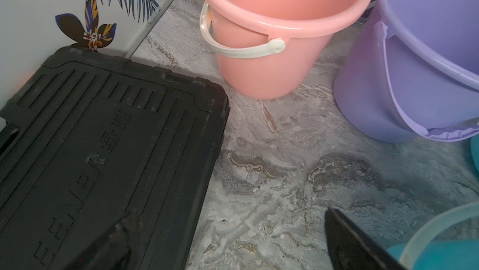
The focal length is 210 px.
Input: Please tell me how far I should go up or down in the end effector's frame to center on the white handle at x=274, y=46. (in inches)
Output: Go 1.8 inches up.
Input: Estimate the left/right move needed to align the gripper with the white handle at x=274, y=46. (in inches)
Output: Probably 1.6 inches right.
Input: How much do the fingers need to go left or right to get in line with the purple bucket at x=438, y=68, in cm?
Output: For the purple bucket at x=438, y=68: 18.8 centimetres right.
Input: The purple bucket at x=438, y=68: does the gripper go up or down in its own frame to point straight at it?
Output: Move the gripper up.
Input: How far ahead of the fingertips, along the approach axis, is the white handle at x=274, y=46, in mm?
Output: Around 149 millimetres to go.
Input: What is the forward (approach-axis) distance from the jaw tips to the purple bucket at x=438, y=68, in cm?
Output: It's 12.2 centimetres.
